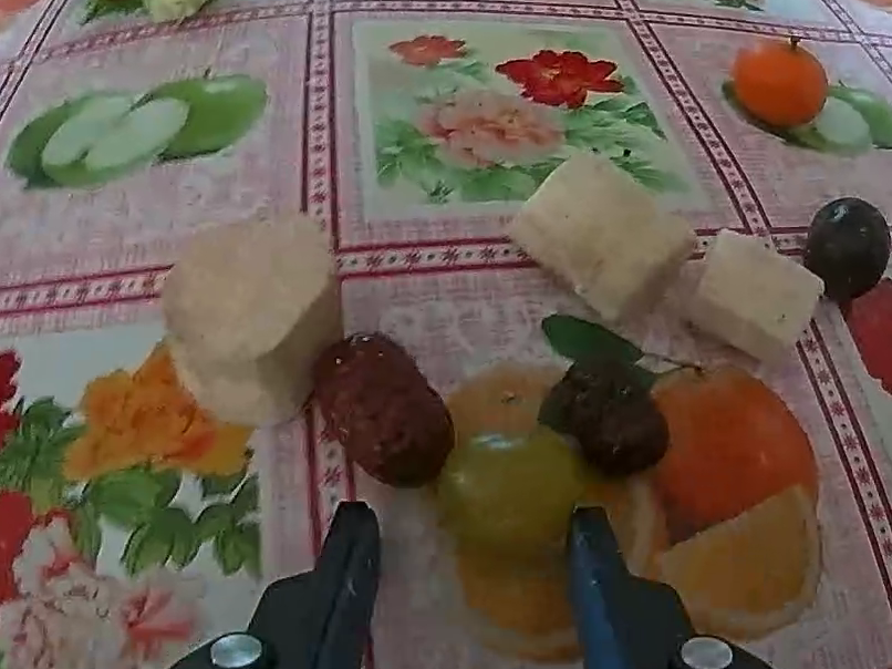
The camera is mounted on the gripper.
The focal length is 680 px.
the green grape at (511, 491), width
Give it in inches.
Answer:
That'd be about 1.1 in.
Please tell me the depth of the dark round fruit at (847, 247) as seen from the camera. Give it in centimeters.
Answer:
About 15.8 cm from the camera.
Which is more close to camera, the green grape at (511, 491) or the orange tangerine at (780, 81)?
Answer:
The green grape, I think.
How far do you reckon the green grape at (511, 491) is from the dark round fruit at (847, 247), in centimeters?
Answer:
Approximately 11.1 cm.
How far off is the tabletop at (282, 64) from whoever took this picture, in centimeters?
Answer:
The depth is 20.3 cm.
